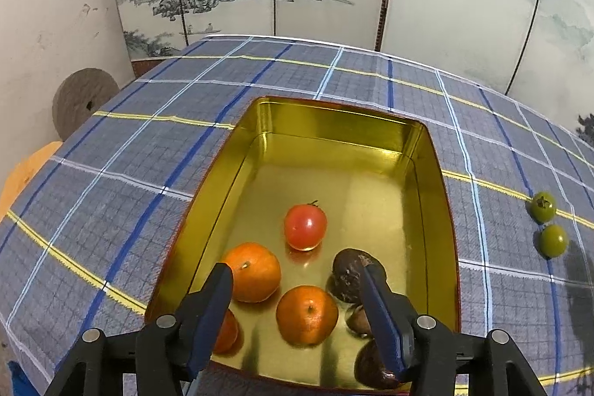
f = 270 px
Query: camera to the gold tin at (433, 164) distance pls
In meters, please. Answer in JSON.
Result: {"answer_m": 0.208}
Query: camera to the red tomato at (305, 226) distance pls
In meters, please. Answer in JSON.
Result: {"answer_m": 0.187}
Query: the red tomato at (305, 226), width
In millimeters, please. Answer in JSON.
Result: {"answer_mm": 31}
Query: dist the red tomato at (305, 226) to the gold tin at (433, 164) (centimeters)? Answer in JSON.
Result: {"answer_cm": 12.4}
